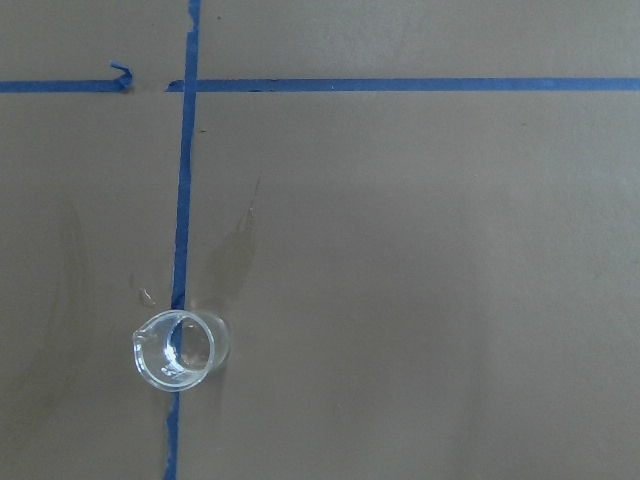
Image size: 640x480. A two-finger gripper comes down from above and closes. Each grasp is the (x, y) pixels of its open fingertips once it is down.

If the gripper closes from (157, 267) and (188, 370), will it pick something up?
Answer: No

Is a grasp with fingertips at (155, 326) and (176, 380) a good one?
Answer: No

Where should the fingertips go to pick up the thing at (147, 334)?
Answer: [[170, 293], [203, 397]]

